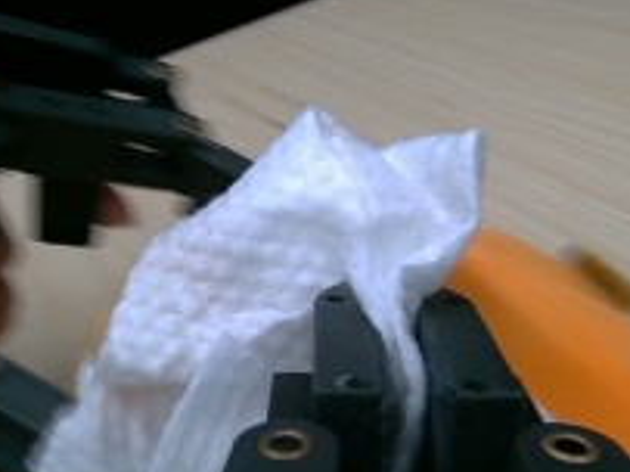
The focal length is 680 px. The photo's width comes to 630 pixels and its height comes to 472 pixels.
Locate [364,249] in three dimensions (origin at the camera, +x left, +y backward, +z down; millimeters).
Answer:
(-8, -107, 2)

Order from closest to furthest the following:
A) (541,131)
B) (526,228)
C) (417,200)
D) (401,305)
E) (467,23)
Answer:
(401,305)
(417,200)
(526,228)
(541,131)
(467,23)

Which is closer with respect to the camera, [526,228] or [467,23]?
[526,228]

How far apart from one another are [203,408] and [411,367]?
0.031m

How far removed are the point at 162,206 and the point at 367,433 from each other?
29.2 centimetres

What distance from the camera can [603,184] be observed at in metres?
0.311

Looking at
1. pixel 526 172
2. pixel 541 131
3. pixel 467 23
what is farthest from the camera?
pixel 467 23

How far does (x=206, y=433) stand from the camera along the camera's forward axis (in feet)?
0.314

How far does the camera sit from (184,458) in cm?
9.4

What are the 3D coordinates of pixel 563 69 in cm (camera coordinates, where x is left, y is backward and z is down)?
(-15.0, -41.4, -10.0)

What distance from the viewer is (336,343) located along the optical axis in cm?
8.5

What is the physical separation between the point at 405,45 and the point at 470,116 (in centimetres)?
12.0

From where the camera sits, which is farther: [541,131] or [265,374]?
[541,131]

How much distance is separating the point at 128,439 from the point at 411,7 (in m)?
0.492

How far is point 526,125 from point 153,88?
241 mm

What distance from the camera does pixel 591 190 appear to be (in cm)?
30.9

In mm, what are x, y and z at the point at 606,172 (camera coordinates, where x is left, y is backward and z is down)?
(-138, -320, -30)

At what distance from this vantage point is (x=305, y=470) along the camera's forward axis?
0.211 ft

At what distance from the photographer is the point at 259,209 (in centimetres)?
11.9

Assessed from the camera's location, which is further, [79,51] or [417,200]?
[79,51]

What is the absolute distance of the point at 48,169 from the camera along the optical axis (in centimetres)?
16.5

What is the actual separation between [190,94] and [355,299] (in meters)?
0.389

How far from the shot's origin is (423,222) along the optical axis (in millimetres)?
118
